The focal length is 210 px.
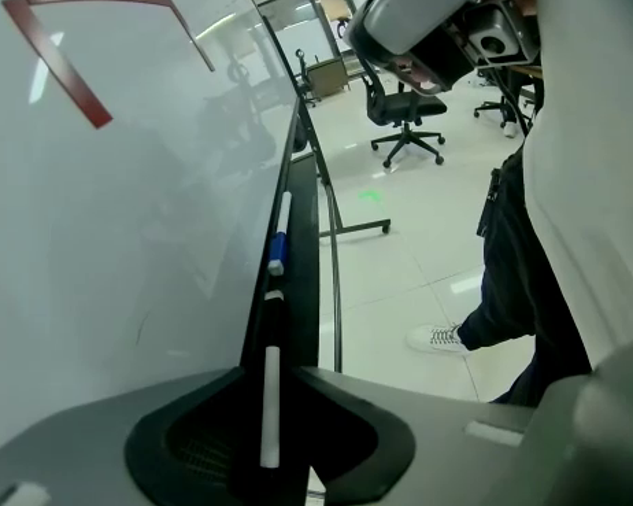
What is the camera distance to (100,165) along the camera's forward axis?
0.157 feet

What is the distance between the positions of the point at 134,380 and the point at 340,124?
3.32m

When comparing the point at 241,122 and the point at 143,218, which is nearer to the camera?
the point at 143,218

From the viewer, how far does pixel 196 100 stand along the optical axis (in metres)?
0.11

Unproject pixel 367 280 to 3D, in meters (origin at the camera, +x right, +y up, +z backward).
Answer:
(0.280, -0.146, -1.128)

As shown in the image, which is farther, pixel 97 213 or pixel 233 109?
pixel 233 109

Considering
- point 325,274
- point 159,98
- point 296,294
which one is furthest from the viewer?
point 325,274

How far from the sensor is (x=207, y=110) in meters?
0.12

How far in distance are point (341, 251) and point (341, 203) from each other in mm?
492

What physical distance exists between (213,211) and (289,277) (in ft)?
0.25

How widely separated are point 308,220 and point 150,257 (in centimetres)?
15.0

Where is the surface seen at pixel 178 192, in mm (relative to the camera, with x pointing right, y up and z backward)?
(-68, 32, -88)

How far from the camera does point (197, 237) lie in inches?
3.84

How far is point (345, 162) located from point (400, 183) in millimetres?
641

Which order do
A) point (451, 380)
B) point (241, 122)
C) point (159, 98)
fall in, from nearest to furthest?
point (159, 98) → point (241, 122) → point (451, 380)

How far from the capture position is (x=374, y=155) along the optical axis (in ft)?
6.54

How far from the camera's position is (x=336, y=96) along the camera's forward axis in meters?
3.87

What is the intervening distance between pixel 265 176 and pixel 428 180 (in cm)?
174.2

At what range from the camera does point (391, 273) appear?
1.13 m

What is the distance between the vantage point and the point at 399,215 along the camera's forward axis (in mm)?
1397

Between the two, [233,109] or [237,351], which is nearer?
[237,351]

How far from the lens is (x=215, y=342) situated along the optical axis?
0.10 metres

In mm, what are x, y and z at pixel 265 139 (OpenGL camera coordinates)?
(-59, 143, -236)
